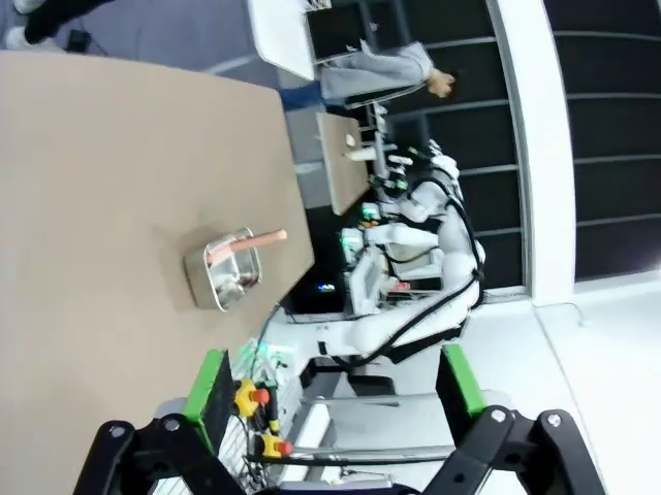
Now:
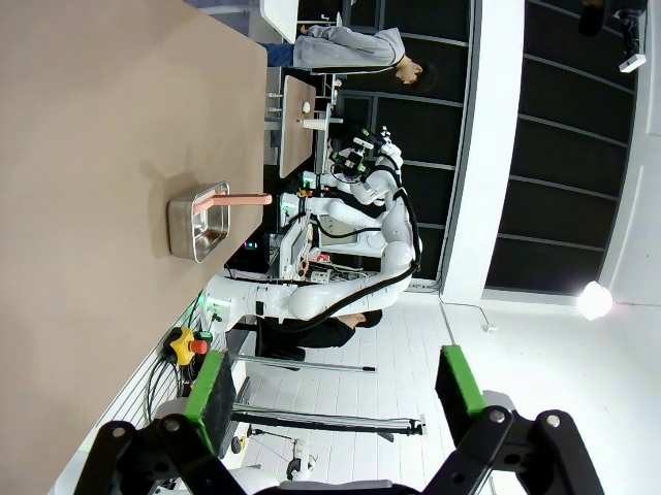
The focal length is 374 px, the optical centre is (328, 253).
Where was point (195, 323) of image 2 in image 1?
[260, 373]
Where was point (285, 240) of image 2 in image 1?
[355, 276]
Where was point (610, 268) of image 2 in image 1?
out of view
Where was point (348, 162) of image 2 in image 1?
[388, 182]
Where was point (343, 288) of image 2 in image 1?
[404, 312]
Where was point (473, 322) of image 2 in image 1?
[568, 320]
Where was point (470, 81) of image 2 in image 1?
[508, 75]
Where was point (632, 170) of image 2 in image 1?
out of view
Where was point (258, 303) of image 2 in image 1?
[321, 343]
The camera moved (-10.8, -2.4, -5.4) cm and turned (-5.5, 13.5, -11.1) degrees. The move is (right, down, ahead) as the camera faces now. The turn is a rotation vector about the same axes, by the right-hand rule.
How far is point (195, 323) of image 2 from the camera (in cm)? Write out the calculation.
Same point in image 1: (260, 373)
Lens distortion: too large to triangulate
Depth by eye ≈ 111.9 cm
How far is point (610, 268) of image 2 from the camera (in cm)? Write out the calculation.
Same point in image 1: out of view, so can't triangulate
Depth by eye ≈ 457.5 cm
